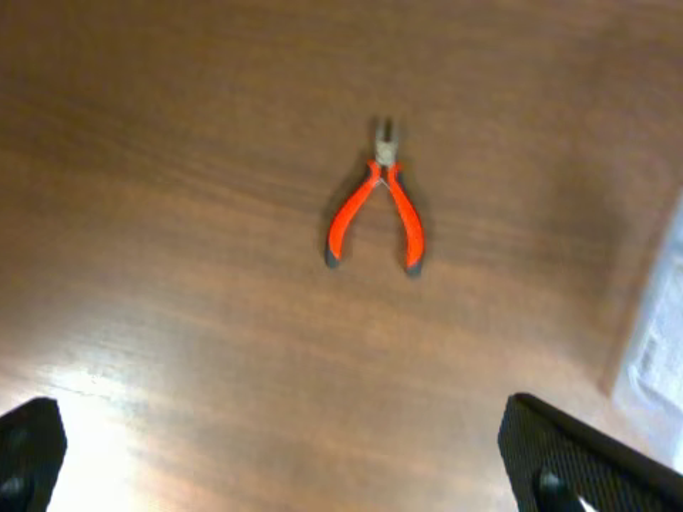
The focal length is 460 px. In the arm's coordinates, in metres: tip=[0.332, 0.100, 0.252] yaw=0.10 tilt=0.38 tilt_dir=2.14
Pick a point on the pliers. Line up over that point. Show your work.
Pliers: pixel (384, 169)
Going straight down, the gripper lands at: (347, 264)
Gap right in the image: about 0.025 m
Gap up in the image: about 0.069 m
Image right, in the arm's axes = (cos(yaw), sin(yaw)) = (cos(0.10), sin(0.10)) = (0.995, 0.100)
Image up, in the arm's axes = (-sin(yaw), cos(yaw)) = (-0.100, 0.995)
Move = gap right * image right + gap up * image up = 0.025 * (0.995, 0.100) + 0.069 * (-0.100, 0.995) = (0.018, 0.071) m
Target = tip + move = (0.332, 0.100) + (0.018, 0.071) = (0.350, 0.171) m
Distance to move = sqrt(0.018^2 + 0.071^2) = 0.073 m
Lined up to begin with (within 0.02 m)? 0.073 >= 0.02, so no
